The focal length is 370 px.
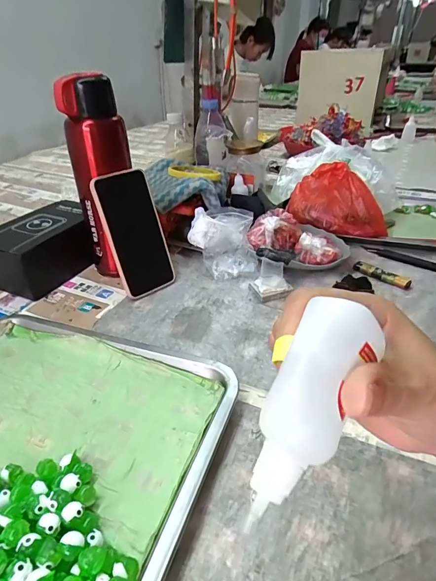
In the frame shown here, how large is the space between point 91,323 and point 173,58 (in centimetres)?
58.8

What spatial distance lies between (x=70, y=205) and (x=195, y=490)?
48.4 cm

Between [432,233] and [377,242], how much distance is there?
0.142m

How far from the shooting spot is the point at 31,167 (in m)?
1.011

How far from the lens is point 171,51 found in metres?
0.740

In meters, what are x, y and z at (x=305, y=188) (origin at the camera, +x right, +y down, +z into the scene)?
(0.145, -0.169, 0.618)

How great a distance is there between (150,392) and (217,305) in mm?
160

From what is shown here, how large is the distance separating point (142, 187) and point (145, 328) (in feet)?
0.633

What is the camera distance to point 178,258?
0.603m

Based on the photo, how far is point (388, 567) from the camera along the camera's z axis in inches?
9.60

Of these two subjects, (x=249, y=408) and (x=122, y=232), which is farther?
(x=122, y=232)

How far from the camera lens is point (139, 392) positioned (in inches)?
14.61

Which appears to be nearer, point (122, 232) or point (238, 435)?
point (238, 435)

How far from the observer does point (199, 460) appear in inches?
11.51

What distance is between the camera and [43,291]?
0.516 metres

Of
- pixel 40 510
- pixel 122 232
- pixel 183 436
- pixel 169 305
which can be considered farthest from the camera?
pixel 122 232

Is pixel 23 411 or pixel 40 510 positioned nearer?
pixel 40 510

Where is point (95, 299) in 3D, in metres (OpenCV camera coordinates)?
(-0.168, 0.012, 0.510)

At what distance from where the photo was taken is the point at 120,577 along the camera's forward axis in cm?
23.1

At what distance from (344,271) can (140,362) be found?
32.6 cm

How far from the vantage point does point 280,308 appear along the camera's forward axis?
484 mm

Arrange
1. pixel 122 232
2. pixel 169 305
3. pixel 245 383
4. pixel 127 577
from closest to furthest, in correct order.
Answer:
pixel 127 577 → pixel 245 383 → pixel 169 305 → pixel 122 232

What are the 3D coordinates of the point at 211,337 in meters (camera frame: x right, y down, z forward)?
(-0.008, 0.055, 0.439)
